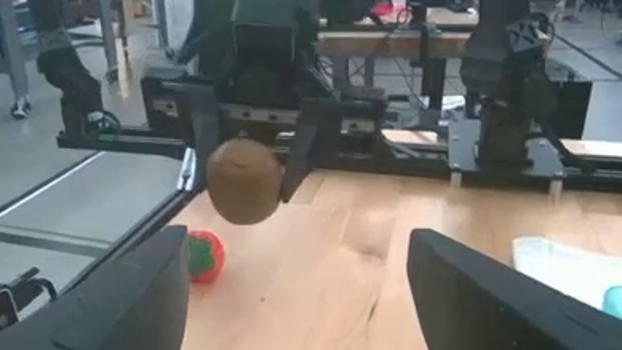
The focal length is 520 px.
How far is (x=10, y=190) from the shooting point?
8.502 ft

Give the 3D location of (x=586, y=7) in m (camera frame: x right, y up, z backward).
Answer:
(2.942, 1.818, -5.922)

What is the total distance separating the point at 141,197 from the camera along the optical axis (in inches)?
99.66

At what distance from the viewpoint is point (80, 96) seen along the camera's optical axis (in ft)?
2.441

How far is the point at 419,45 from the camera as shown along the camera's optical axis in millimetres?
1822

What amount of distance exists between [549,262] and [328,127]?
23.9 cm

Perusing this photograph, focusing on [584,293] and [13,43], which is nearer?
[584,293]

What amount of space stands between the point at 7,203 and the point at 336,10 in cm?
254.9

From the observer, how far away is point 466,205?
59.1cm

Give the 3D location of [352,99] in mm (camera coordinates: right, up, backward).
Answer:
(28, 54, -375)

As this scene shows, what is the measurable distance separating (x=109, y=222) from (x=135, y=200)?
24.6cm

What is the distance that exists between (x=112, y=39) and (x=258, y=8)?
480.0 centimetres

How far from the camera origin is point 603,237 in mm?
526

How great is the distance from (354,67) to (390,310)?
5.194 ft

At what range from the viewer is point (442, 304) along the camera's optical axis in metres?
0.095

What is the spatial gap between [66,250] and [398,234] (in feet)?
6.178

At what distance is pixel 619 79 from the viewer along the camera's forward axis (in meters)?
4.375

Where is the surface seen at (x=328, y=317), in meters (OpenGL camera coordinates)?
(0.012, -0.110, -0.404)

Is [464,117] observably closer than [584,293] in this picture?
No

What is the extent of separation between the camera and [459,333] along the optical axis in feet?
0.293

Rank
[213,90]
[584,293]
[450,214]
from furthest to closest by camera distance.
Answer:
[450,214] > [584,293] > [213,90]

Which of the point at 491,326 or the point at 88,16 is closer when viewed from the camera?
the point at 491,326

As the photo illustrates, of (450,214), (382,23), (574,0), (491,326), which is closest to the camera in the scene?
(491,326)
